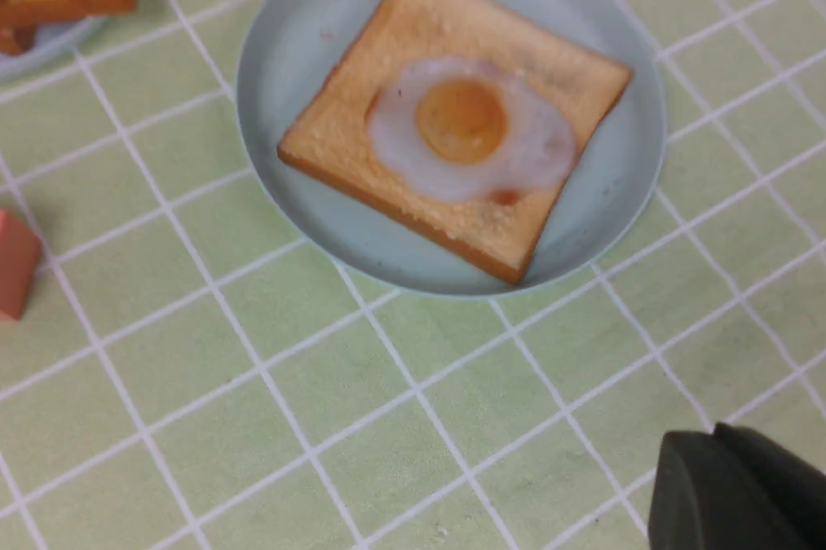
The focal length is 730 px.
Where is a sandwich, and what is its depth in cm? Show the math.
Location: (445, 125)
Edge pixels: (344, 54), (568, 175)
Apparent size = √((568 - 344)² + (175 - 54)²) = 255 px
Real size ≈ 11.4 cm
Distance = focal length × real size / apparent size = 730 × 11.4 / 255 = 32.6 cm
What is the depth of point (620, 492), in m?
0.30
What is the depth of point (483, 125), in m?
0.32
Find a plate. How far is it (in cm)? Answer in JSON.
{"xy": [304, 31], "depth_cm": 35.1}
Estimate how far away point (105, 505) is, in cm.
27.0
